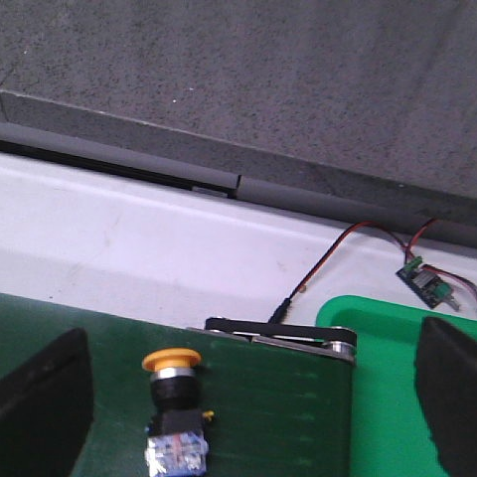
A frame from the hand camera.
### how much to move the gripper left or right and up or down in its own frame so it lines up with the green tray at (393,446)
11.0 cm right / 23.0 cm down

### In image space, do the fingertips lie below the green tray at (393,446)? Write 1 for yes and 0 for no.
0

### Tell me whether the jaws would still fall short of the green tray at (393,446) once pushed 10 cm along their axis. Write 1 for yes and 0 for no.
1

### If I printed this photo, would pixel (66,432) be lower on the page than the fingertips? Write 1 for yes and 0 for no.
1

